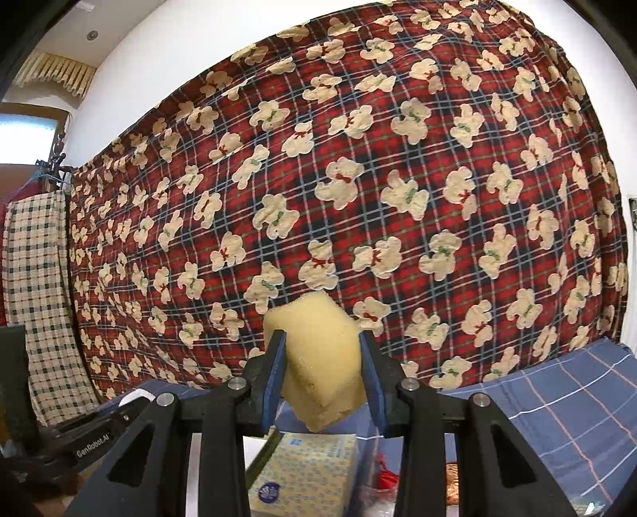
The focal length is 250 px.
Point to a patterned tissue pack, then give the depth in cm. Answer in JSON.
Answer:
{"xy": [307, 469], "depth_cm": 18.9}

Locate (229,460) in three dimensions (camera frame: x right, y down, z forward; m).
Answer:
(-0.023, 0.046, 0.045)

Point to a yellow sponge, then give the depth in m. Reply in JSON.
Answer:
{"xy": [319, 350], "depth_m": 0.112}

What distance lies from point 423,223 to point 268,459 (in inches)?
14.62

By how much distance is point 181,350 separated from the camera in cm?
46.0

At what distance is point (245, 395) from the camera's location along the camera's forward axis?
0.07 meters

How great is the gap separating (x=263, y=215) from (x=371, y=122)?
220 millimetres

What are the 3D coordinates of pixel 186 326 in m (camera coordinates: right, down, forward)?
(-0.280, 0.109, 0.445)

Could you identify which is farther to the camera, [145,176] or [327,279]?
[145,176]

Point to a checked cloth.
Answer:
(36, 298)

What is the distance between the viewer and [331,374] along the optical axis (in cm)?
10.5

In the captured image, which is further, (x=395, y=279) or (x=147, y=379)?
(x=147, y=379)

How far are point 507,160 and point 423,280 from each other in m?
0.26

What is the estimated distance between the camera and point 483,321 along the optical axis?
1.086 feet

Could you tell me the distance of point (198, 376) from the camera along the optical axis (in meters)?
0.47

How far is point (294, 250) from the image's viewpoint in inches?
14.42

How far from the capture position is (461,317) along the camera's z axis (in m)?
0.34

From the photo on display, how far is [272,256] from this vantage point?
0.37 m

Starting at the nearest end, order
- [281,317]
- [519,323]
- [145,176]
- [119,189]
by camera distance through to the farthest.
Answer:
[281,317] < [519,323] < [145,176] < [119,189]

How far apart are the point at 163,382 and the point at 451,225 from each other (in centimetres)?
75.6
